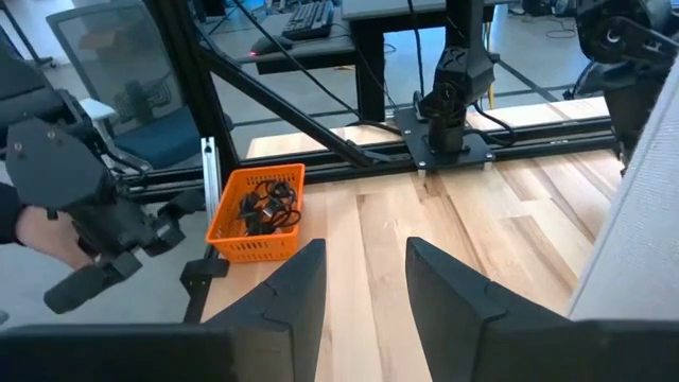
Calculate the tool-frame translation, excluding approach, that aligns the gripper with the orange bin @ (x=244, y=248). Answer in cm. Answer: left: 12.5 centimeters, down: 15.8 centimeters
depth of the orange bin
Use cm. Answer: 42.5 centimeters
